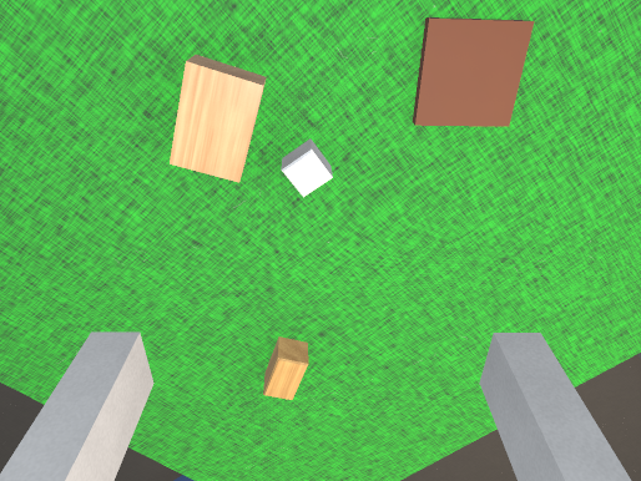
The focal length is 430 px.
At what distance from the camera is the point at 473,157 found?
0.328 m

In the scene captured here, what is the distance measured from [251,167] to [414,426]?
35.3 centimetres

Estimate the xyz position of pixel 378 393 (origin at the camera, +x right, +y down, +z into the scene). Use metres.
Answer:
(0.062, 0.161, 0.462)

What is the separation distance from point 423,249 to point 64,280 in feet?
1.001

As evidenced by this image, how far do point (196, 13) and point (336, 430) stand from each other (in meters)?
0.430

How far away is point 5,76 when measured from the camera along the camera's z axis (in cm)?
28.4

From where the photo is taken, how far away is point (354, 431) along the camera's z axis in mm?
494

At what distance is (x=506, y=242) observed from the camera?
0.370 m

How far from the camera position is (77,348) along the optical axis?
41.0 cm

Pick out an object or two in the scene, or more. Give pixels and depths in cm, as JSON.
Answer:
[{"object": "tile", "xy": [470, 71], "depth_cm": 28.6}, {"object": "cube", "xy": [307, 167], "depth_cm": 29.9}, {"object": "block", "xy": [216, 117], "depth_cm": 27.6}]

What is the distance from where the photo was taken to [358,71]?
0.956 ft

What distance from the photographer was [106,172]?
0.322 m

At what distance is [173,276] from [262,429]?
0.715 feet

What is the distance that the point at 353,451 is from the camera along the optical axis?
1.683 feet

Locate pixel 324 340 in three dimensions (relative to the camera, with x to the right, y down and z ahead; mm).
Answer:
(5, 96, 420)
